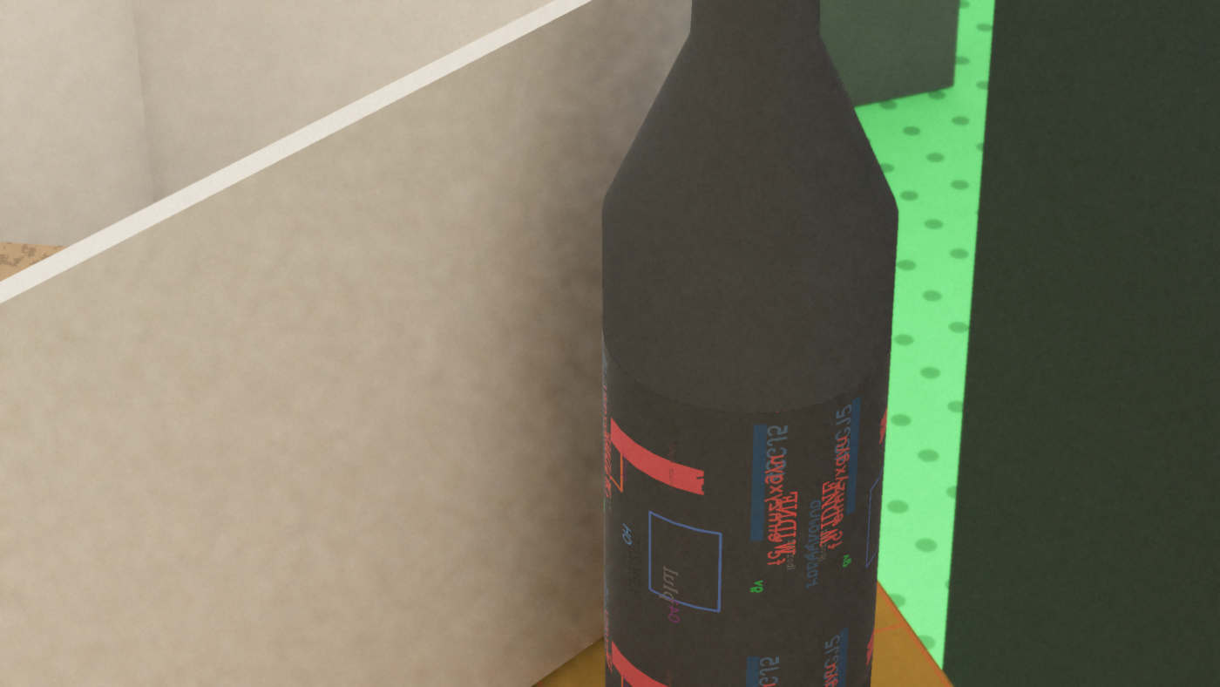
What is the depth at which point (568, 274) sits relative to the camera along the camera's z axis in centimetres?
82.3

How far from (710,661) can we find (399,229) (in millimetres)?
146

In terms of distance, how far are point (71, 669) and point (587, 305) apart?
0.18 metres

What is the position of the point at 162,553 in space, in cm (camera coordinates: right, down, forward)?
(-11.1, 5.2, 74.3)

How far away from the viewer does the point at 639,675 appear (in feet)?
2.69

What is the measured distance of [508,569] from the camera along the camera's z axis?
858 millimetres

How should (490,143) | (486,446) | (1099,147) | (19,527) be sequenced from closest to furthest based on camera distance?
(19,527) → (490,143) → (486,446) → (1099,147)

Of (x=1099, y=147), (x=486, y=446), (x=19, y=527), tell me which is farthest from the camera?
(x=1099, y=147)

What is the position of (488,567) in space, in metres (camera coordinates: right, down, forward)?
(-0.035, 0.064, 0.850)

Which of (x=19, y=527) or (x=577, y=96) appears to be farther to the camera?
(x=577, y=96)

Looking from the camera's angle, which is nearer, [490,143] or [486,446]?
[490,143]

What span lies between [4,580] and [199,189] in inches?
4.05

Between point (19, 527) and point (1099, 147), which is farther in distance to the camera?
point (1099, 147)

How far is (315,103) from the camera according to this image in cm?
96.0

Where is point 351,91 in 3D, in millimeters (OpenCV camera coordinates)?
(-82, -80, 944)

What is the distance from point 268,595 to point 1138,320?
25.37 inches

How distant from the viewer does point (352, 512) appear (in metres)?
0.79

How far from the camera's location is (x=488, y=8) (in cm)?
87.8

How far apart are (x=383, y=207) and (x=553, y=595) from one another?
0.566 ft

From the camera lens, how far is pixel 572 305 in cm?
83.0

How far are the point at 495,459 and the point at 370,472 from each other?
1.99 inches

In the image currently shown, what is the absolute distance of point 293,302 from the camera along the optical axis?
2.434 ft

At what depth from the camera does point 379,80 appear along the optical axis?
93.1 centimetres
